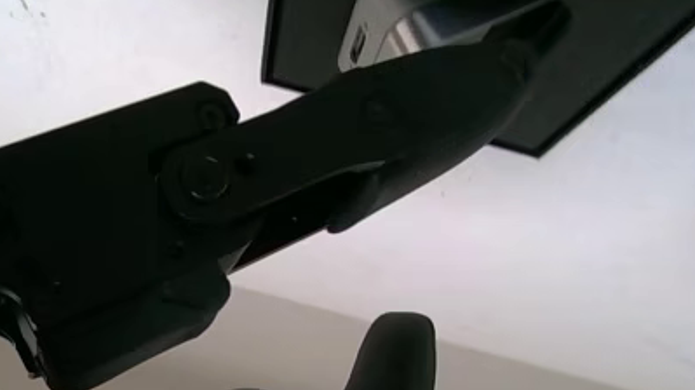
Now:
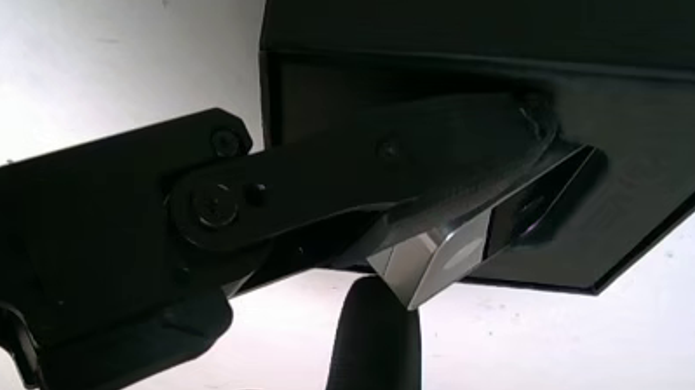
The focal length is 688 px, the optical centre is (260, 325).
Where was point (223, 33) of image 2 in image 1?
out of view
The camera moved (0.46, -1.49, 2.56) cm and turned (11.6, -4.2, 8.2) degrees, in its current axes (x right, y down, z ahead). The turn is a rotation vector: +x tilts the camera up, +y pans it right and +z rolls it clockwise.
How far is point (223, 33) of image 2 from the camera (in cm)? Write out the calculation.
Match in image 1: out of view, so can't triangulate
Depth by eye: about 16.7 cm
